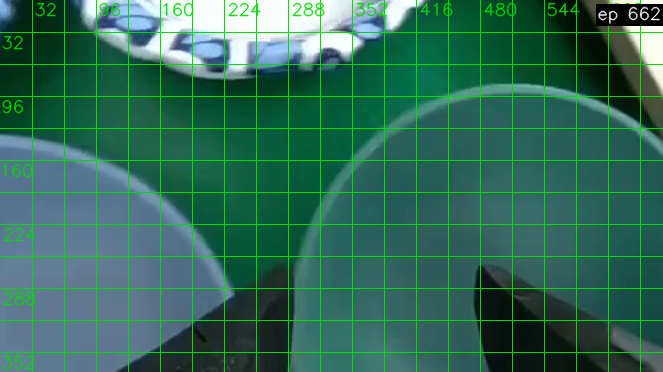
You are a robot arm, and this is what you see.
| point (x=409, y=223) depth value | 19.0 centimetres |
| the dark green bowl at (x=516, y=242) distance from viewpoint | 19.4 centimetres |
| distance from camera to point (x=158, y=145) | 20.9 centimetres |
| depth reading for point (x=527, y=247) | 19.3 centimetres |
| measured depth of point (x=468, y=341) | 19.6 centimetres |
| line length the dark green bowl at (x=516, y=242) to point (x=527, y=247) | 0.5 centimetres |
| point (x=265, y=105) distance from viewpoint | 21.4 centimetres |
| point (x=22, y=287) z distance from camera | 19.5 centimetres |
